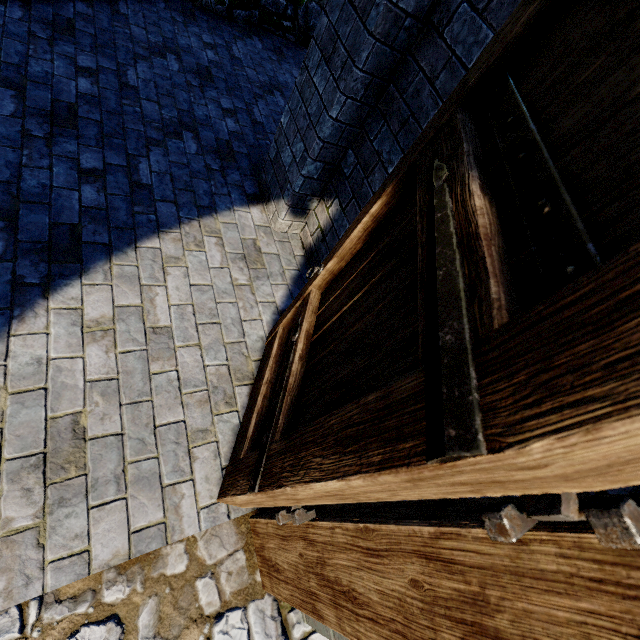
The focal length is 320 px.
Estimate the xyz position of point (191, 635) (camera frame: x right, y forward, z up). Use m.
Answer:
(-0.71, 1.78, -1.75)

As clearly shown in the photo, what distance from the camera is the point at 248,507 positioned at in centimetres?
201

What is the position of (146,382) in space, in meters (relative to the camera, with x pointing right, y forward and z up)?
(-1.22, 2.25, -0.44)

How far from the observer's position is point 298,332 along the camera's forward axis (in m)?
1.92

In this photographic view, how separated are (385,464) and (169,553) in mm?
1906

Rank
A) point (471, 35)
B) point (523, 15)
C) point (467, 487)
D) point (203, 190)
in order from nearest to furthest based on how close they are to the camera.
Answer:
point (467, 487) < point (523, 15) < point (471, 35) < point (203, 190)

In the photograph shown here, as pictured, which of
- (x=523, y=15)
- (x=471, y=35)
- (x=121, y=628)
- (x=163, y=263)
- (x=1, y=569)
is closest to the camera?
(x=523, y=15)

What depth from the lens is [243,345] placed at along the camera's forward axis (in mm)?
2715

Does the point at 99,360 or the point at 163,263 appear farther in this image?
the point at 163,263

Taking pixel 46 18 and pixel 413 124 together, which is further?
pixel 46 18

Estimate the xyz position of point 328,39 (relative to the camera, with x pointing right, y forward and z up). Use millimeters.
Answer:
(65, 2461, 2157)

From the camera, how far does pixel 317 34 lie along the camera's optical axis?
8.46ft

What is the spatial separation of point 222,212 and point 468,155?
2828 mm

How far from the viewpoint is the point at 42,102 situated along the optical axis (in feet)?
9.62

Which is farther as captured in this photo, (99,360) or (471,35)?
(99,360)

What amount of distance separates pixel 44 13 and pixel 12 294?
3557 mm

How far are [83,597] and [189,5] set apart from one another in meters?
7.20

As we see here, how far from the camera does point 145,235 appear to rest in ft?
9.11

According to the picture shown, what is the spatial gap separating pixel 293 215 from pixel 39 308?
226cm

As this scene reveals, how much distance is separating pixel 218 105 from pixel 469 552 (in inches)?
197

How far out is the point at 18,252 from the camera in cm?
226

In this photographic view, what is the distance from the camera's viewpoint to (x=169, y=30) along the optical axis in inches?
174

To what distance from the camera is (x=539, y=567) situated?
629mm
